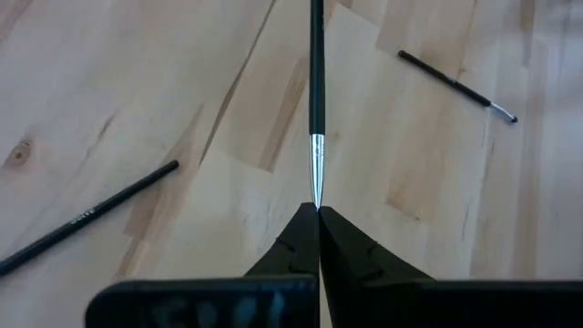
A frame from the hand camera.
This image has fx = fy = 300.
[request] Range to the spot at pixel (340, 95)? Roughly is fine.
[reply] 22 cm
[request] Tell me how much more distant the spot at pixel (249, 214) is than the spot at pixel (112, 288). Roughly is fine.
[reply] 14 cm
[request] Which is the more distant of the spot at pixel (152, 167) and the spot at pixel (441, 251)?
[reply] The spot at pixel (441, 251)
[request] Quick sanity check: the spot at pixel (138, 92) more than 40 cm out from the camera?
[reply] No
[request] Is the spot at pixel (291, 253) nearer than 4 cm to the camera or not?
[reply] No
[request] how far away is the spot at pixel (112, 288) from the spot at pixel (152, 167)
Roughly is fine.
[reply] 14 cm
